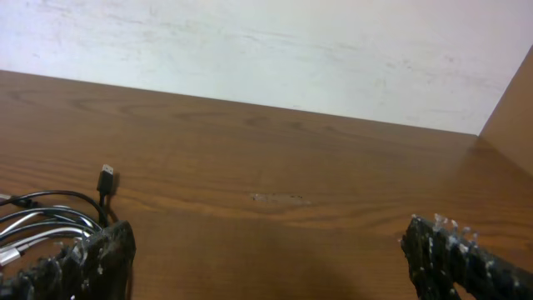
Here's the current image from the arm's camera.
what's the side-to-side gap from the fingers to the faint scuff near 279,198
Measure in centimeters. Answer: 1.9 centimeters to the right or so.
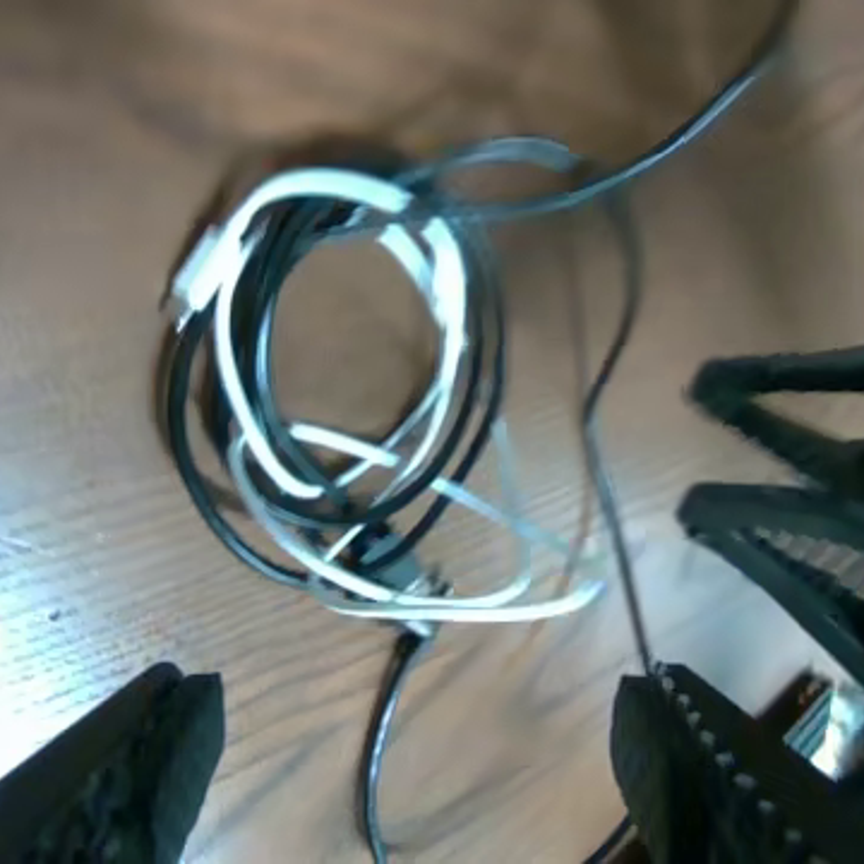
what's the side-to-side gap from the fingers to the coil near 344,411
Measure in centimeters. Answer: 2.3 centimeters to the left or so.
